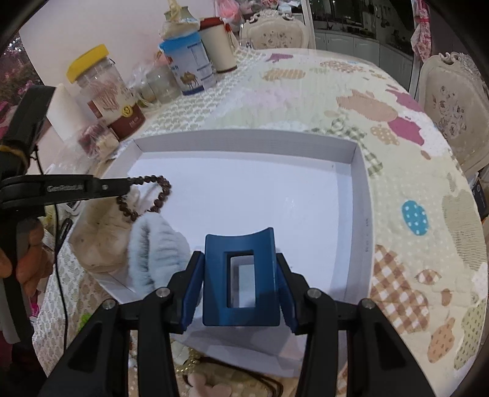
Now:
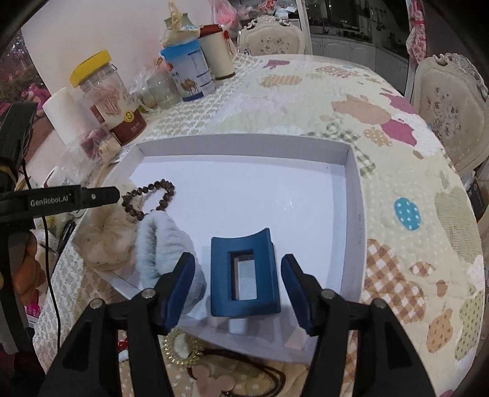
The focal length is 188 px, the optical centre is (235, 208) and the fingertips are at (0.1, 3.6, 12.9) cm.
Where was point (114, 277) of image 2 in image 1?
[109, 280]
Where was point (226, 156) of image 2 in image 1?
[226, 152]
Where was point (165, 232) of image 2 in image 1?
[158, 235]
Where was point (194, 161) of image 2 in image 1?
[192, 157]
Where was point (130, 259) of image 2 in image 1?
[125, 261]
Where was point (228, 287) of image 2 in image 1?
[223, 292]
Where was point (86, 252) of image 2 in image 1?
[80, 253]
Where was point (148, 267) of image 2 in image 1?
[141, 273]
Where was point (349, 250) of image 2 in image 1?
[355, 257]
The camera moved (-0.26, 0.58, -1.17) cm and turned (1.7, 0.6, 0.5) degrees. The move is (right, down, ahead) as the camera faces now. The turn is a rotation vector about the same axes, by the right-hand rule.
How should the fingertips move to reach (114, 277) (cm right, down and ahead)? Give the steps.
Match in image 1: (109, 280)
Lens distortion: too large to triangulate
Depth ≈ 16.5 cm
Right of the camera ≈ -13.4 cm
Down from the camera ≈ 7.6 cm
From the fingertips = (right, down, depth) − fingertips = (-13.4, 7.6, 16.5) − (0.1, 3.6, 12.9) = (-13.5, 4.0, 3.6) cm
Between the fingers? no
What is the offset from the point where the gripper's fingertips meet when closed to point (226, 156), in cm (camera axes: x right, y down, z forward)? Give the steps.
Match in image 1: (226, 152)
Lens distortion: small
Corrected for the turn = (226, 152) rotated by (-1.7, -0.6, -0.5) degrees = (224, 158)
Shift in x = 224 − 226 = -2 px, too small to triangulate
Depth ≈ 24.6 cm
Right of the camera ≈ -1.2 cm
Down from the camera ≈ -7.1 cm
From the fingertips = (right, down, depth) − fingertips = (-1.2, -7.1, 24.6) − (0.1, 3.6, 12.9) = (-1.3, -10.7, 11.7) cm
Between the fingers? no
